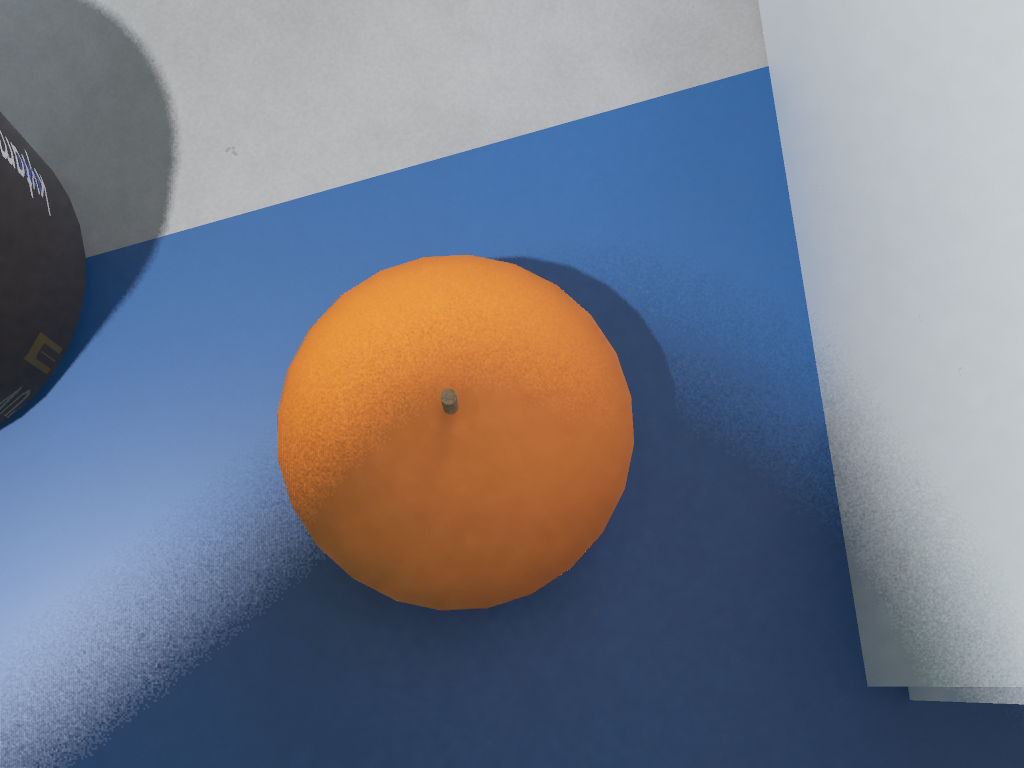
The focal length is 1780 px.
[request] Need depth of the point at (805, 292) from the camera.
[reply] 34.6 cm
[request] What's the additional depth of the point at (488, 249) compared with the point at (481, 495)?
[reply] 6.3 cm
[request] Looking at this photo, would you say the point at (232, 623) is nearer to the camera than the point at (515, 386)? Answer yes or no.
[reply] no
